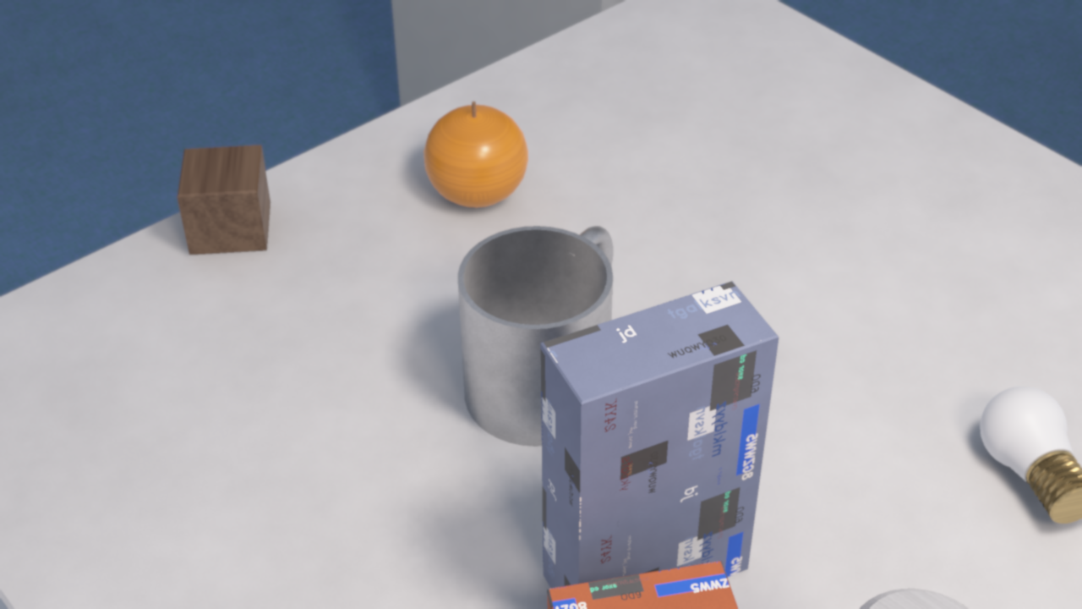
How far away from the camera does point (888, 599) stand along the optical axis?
0.559 meters

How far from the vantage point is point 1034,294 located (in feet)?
2.881

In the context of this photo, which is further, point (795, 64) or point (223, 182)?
point (795, 64)

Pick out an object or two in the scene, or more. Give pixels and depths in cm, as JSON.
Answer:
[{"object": "cube", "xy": [224, 200], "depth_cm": 88.2}, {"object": "box", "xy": [655, 438], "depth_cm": 64.0}]

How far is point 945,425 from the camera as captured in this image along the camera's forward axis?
2.638 ft

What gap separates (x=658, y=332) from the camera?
2.079ft

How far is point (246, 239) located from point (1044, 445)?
0.456 m

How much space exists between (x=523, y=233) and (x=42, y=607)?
0.968 feet

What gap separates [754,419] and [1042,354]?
0.845ft

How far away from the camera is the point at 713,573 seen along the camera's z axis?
648mm

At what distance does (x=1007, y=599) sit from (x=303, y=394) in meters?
0.370

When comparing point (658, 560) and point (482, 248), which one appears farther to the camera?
point (482, 248)

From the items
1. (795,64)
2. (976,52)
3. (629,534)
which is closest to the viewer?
(629,534)

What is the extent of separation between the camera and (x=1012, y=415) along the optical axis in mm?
758

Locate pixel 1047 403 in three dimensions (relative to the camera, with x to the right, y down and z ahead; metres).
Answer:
(0.249, 0.049, 0.760)

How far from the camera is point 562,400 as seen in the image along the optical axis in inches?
24.65

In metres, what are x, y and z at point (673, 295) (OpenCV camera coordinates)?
(0.075, -0.005, 0.880)

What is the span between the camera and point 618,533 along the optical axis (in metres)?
0.671
